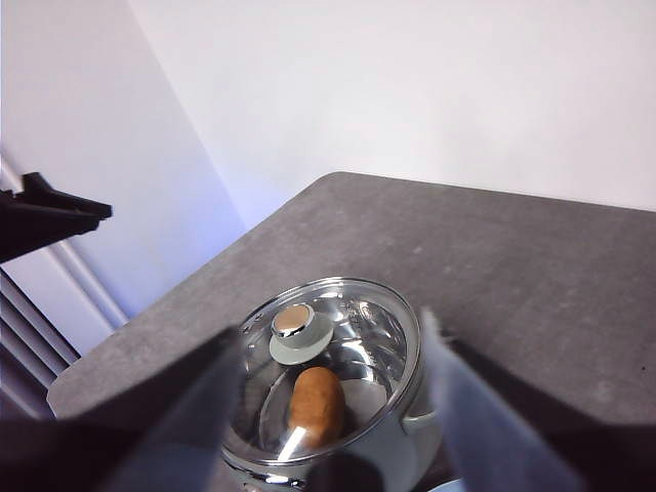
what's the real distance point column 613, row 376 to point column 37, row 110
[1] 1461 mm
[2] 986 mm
1
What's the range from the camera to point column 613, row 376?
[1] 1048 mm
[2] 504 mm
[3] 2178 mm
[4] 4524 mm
2
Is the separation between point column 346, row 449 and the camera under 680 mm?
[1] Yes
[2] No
1
